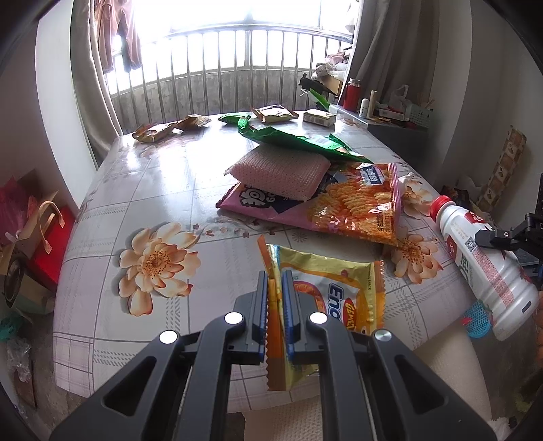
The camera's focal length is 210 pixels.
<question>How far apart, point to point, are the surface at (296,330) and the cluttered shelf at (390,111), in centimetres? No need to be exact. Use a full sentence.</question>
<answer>The Euclidean distance from the surface at (296,330) to the cluttered shelf at (390,111) measures 126 centimetres.</answer>
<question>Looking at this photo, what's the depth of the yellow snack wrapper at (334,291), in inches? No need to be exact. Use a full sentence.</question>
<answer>From where the picture was taken, the yellow snack wrapper at (334,291) is about 5 inches away.</answer>
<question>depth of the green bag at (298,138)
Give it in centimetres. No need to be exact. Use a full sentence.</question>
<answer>The estimated depth of the green bag at (298,138) from the camera is 22 centimetres.</answer>
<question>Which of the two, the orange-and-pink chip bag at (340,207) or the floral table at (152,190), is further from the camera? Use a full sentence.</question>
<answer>Of the orange-and-pink chip bag at (340,207) and the floral table at (152,190), the more distant from the viewpoint is the floral table.</answer>
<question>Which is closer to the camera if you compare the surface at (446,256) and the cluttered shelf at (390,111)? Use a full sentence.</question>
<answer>Between the surface at (446,256) and the cluttered shelf at (390,111), the one more in the foreground is the surface at (446,256).</answer>
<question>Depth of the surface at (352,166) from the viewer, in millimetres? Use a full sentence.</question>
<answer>The distance from the camera to the surface at (352,166) is 268 millimetres.</answer>
